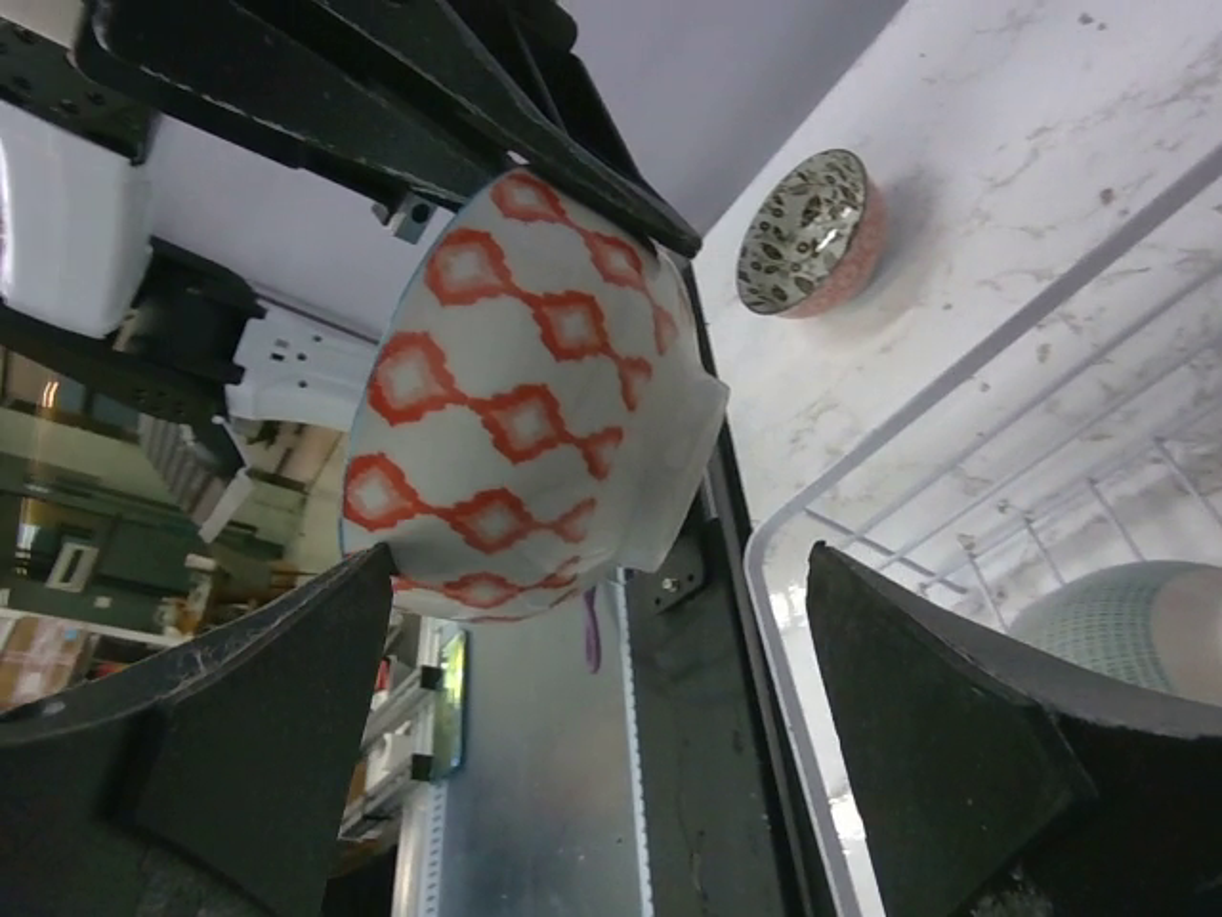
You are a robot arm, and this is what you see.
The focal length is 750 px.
| farther from lens, the dish rack or the brown-patterned bowl located at 816,237 | brown-patterned bowl |
| the brown-patterned bowl located at 816,237 span across (mm) | 112 |
| Euclidean distance the dish rack located at 1058,457 to the brown-patterned bowl located at 816,237 (mm) | 250 |
